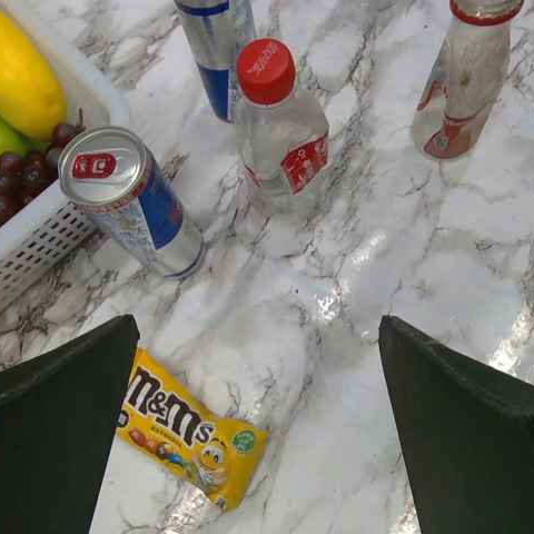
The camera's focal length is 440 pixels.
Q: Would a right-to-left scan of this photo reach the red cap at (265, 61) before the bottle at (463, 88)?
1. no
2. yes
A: 1
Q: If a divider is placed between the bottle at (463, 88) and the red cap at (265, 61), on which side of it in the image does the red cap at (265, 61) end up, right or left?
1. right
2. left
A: 2
